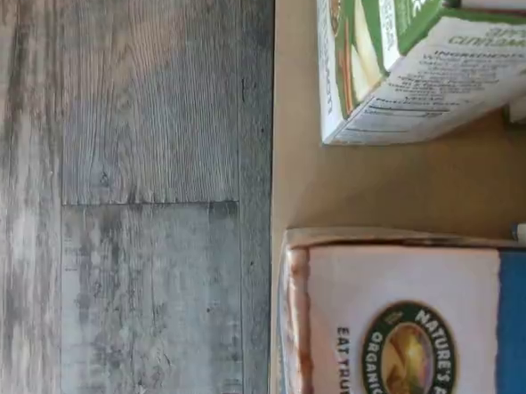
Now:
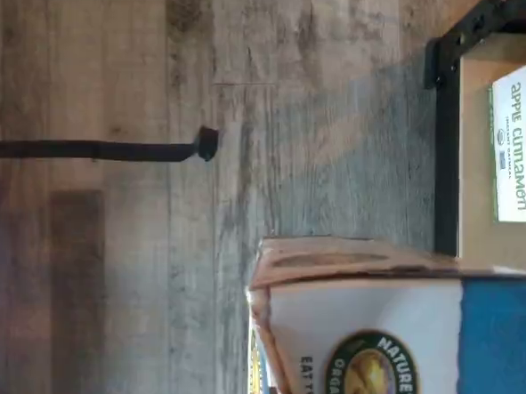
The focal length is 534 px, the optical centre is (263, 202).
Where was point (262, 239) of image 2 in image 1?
[36, 186]
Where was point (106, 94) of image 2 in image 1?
out of view
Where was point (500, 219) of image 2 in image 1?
[323, 138]
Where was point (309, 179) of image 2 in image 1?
[103, 102]
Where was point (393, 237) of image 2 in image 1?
[220, 182]
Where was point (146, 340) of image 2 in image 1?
out of view
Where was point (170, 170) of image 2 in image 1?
out of view
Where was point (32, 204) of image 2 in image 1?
out of view
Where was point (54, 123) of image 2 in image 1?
out of view
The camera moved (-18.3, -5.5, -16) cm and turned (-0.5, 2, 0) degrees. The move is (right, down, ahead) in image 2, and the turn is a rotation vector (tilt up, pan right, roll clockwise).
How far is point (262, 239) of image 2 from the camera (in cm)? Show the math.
Match in image 1: (36, 186)
Lens distortion: small
With the camera's turn undone = (36, 186) rotated by (0.5, -2, 0) degrees = (14, 181)
Shift in x = 14 - 262 = -248 px
Pixels from centre = 14 - 263 = -249 px
Depth = (focal length * move right - pixels from centre * move ahead) / shift = (534 * (-18.3) - (-249) * (-16)) / (-248) = (-9772.2 - 3984) / (-248) = -13756.2 / (-248) = 55.5 cm
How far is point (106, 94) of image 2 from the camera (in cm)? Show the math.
Match in image 1: out of view, so can't triangulate
Estimated depth ~ 56.6 cm
